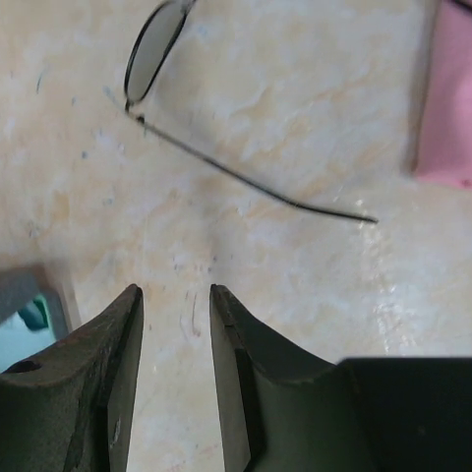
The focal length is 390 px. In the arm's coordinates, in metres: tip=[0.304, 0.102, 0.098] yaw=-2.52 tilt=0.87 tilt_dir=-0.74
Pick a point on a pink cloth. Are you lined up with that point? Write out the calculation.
Pink cloth: pixel (461, 125)
Going straight down, the gripper lands at: (214, 269)
Error right in the image: about 0.118 m
Error up in the image: about 0.073 m
Image right, in the arm's axes = (cos(yaw), sin(yaw)) = (cos(-2.52), sin(-2.52)) = (-0.813, -0.582)
Image up, in the arm's axes = (-sin(yaw), cos(yaw)) = (0.582, -0.813)
Move = error right * image right + error up * image up = 0.118 * (-0.813, -0.582) + 0.073 * (0.582, -0.813) = (-0.053, -0.128) m
Target = tip + move = (0.304, 0.102) + (-0.053, -0.128) = (0.251, -0.026) m
Distance to move = sqrt((-0.053)^2 + (-0.128)^2) = 0.139 m
Lined up (within 0.02 m)? 0.139 >= 0.02, so no
